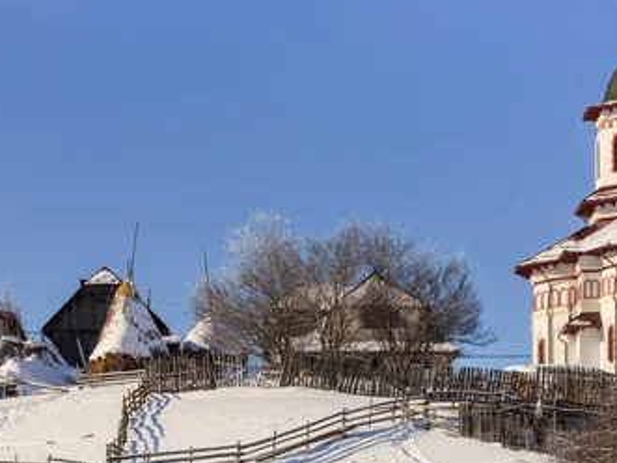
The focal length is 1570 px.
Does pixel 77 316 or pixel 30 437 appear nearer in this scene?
pixel 30 437

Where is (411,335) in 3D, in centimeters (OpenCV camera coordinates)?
(374, 377, 5702)

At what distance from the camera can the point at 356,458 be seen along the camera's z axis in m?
36.5

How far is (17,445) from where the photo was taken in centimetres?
4008

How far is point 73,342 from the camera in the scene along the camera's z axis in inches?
2793

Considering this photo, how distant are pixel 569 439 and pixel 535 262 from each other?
2550 cm

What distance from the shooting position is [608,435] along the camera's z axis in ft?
98.0

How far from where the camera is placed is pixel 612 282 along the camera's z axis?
54319mm

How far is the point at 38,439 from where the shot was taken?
4086 cm

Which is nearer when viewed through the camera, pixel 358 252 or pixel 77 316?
pixel 358 252

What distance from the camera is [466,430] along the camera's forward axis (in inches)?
1552

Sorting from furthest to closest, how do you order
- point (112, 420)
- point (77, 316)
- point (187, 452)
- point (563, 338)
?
1. point (77, 316)
2. point (563, 338)
3. point (112, 420)
4. point (187, 452)

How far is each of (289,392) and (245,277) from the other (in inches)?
523

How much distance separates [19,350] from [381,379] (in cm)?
1495

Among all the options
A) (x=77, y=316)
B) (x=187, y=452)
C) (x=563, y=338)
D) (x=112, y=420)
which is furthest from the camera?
(x=77, y=316)

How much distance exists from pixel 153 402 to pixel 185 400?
36.2 inches

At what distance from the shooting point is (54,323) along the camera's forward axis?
71.3 meters

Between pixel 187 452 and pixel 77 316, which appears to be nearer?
pixel 187 452

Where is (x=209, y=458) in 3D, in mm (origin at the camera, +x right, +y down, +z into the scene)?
(-2251, 5160, 35633)

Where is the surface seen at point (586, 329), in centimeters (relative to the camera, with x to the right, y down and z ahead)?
(995, 351, 5600)

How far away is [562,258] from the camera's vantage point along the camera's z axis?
57.8 meters

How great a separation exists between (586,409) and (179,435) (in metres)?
10.6

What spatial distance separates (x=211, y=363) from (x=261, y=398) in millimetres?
4281
